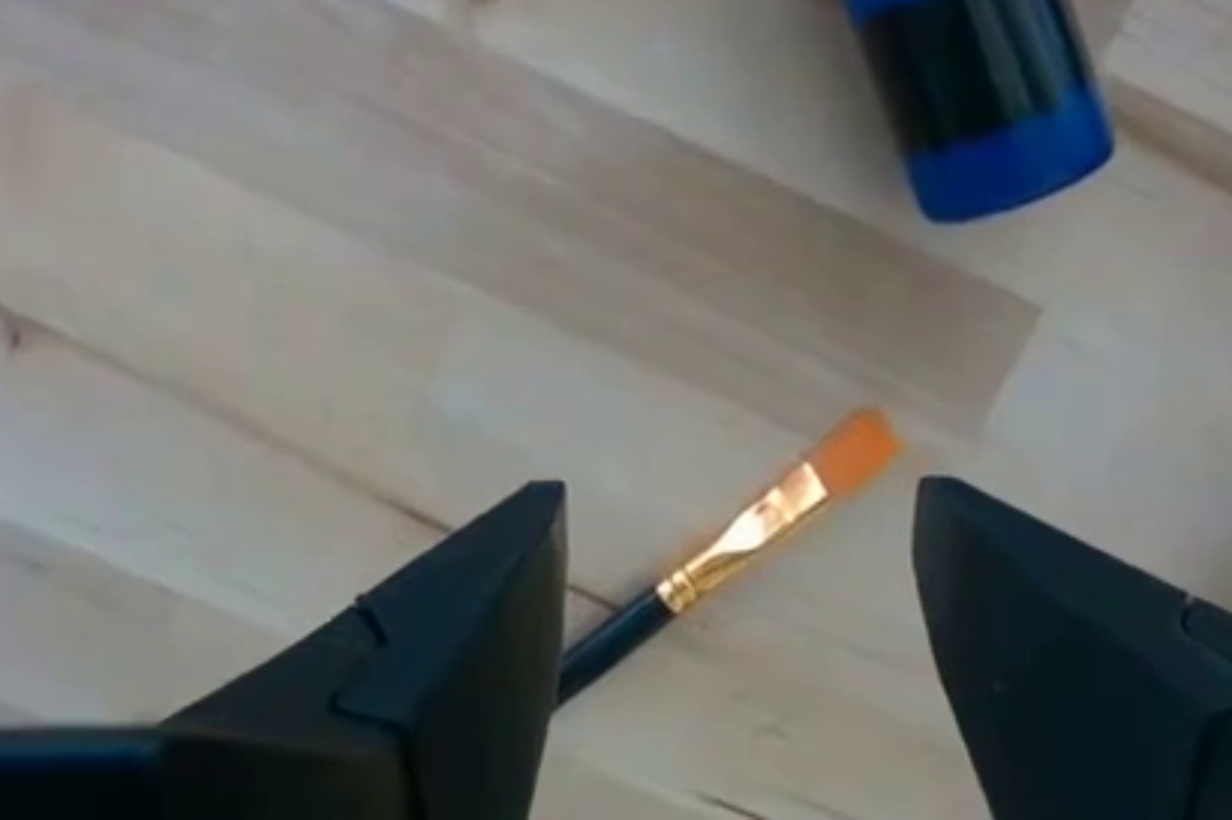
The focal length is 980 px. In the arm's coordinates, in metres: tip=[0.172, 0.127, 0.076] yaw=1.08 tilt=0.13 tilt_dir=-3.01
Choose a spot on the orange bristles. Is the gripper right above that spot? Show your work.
Orange bristles: at (842, 455)
Going straight down, the gripper lands at: (757, 339)
Error right in the image: about 0.018 m
Error up in the image: about -0.023 m
Image right, in the arm's axes = (cos(yaw), sin(yaw)) = (cos(1.08), sin(1.08)) = (0.471, 0.882)
Image up, in the arm's axes = (-sin(yaw), cos(yaw)) = (-0.882, 0.471)
Move = error right * image right + error up * image up = 0.018 * (0.471, 0.882) + (-0.023) * (-0.882, 0.471) = (0.029, 0.005) m
New position = tip + move = (0.172, 0.127) + (0.029, 0.005) = (0.201, 0.132) m
Distance to move = sqrt(0.029^2 + 0.005^2) = 0.029 m
Lined up (within 0.02 m)? 0.029 >= 0.02, so no
